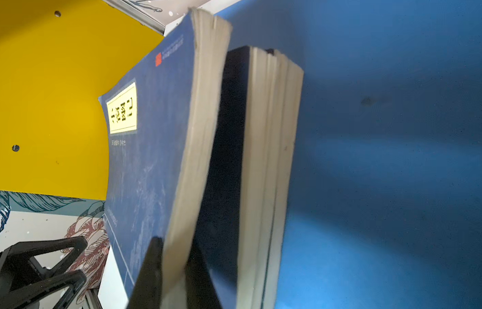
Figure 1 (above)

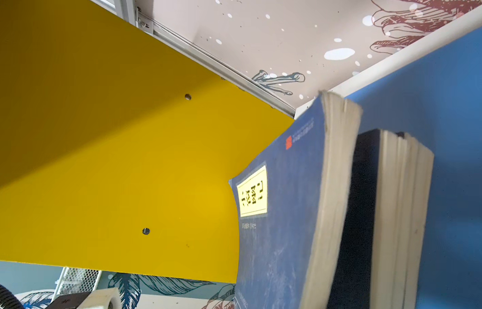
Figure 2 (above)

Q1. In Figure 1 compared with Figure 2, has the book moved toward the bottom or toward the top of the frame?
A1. Toward the top

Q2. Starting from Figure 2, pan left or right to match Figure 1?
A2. Right

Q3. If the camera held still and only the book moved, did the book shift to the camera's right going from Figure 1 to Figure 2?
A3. Yes

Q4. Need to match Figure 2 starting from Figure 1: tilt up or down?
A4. Up

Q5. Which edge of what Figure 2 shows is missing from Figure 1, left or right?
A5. Left

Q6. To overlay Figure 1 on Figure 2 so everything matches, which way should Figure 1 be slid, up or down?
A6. Down

